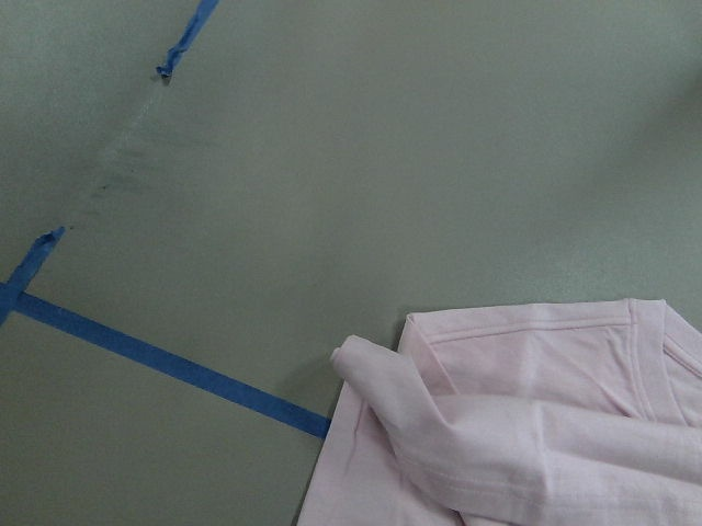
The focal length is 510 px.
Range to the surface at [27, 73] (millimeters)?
About 292 millimeters

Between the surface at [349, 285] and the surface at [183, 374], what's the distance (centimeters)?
About 9.5 centimeters

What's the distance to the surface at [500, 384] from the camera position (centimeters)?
About 26.8 centimeters

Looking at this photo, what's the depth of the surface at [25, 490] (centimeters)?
About 22.3 centimeters

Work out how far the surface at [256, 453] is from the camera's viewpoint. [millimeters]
About 241 millimeters

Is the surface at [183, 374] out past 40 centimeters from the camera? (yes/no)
No

